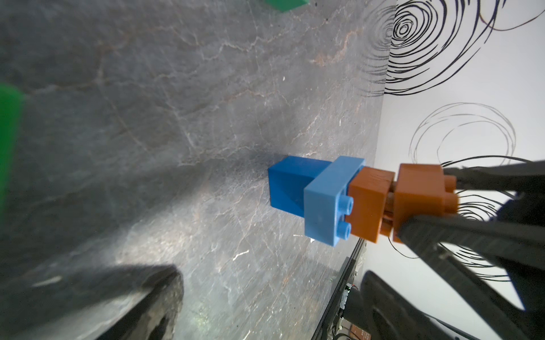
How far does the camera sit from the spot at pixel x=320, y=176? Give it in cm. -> Depth: 11.8 cm.
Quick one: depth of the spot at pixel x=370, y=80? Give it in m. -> 0.355 m.
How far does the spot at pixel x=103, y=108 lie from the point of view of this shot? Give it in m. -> 0.064 m from the camera.
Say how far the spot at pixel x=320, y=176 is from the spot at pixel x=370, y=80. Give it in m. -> About 0.327 m, straight-line.
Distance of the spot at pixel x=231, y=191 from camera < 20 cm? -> yep
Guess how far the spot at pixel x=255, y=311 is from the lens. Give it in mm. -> I'd say 160 mm.
